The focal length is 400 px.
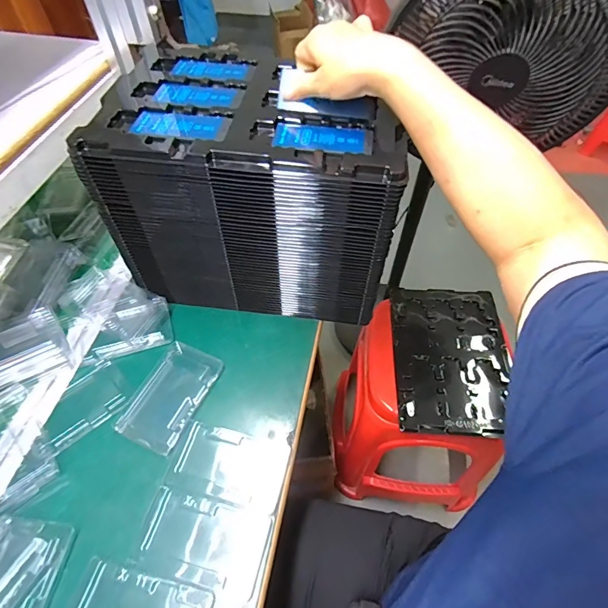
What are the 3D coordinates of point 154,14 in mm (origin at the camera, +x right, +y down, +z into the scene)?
(-189, -365, 502)

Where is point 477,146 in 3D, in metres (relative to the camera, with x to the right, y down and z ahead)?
(0.146, -0.132, 0.335)

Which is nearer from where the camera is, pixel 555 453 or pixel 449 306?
pixel 555 453

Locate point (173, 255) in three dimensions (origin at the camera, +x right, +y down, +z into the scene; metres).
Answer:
(-0.168, -0.062, 0.511)

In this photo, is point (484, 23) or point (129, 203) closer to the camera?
point (129, 203)

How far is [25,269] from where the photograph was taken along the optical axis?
0.614 metres

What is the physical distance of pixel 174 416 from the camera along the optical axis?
1.562 ft

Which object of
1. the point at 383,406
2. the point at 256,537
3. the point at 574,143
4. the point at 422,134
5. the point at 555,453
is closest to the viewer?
the point at 555,453

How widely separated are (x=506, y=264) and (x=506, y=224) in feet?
0.120

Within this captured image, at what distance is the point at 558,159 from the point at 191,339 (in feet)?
7.649

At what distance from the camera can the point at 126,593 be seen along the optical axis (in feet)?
1.228

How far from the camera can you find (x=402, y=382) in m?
0.784

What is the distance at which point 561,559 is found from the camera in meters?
0.191

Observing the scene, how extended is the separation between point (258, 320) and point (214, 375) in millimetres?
102

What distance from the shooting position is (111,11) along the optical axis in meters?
0.499

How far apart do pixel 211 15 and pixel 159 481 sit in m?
2.546

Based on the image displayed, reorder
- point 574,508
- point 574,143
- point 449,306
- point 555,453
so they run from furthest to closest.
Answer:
point 574,143, point 449,306, point 555,453, point 574,508

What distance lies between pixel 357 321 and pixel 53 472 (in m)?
0.406

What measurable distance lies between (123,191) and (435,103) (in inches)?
12.70

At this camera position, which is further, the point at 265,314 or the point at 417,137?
the point at 265,314

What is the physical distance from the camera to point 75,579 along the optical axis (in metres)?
0.382

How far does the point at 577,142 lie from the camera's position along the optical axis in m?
2.049

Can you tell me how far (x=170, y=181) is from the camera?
0.411 m
